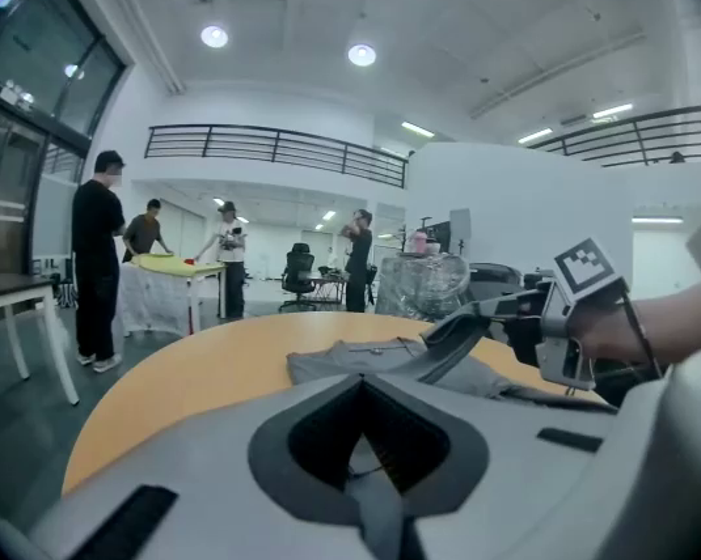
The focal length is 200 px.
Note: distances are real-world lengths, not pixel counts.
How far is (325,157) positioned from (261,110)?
187.7 centimetres

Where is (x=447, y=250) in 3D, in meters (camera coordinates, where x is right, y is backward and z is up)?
(1.368, -2.604, 0.416)

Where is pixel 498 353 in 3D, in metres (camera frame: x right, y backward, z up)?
(0.438, -0.486, -0.224)

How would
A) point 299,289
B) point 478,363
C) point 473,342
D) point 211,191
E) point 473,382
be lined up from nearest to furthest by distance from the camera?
point 473,342
point 473,382
point 478,363
point 299,289
point 211,191

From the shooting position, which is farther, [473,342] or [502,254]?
[502,254]

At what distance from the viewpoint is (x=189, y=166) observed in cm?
306.2

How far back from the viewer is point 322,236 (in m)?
7.709

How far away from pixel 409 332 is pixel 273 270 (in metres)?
7.404

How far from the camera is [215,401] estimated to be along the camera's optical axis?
24.3 centimetres

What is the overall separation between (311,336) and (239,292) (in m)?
2.595

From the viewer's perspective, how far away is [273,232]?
7.168m

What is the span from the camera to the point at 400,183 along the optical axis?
4438 mm

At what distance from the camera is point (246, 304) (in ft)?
11.446

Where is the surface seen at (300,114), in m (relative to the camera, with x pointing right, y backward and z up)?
(-1.160, -3.637, 3.747)

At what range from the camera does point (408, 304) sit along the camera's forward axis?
4.367ft

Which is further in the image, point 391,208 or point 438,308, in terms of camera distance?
point 391,208

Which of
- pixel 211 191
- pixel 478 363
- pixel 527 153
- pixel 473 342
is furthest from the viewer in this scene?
pixel 211 191

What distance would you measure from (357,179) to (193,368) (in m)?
4.387

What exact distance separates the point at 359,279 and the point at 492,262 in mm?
1718

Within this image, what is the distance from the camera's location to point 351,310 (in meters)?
2.385

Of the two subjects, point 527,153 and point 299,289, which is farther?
point 299,289

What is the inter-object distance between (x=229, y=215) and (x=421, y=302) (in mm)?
2707

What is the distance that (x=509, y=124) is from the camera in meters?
4.138
